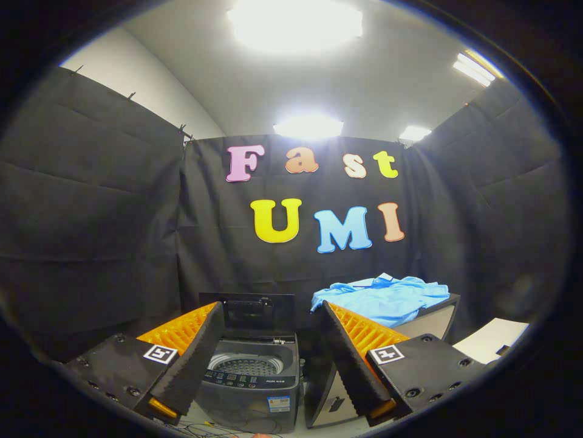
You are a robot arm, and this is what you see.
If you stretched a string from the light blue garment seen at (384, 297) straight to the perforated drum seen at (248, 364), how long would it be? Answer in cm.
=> 58.8
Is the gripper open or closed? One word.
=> Open
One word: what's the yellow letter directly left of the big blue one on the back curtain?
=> U
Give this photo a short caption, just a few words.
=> Gripper facing an open top-load washer
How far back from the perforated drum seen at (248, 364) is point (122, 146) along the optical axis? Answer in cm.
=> 13.6
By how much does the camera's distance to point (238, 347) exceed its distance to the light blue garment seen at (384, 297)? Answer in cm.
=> 11.5
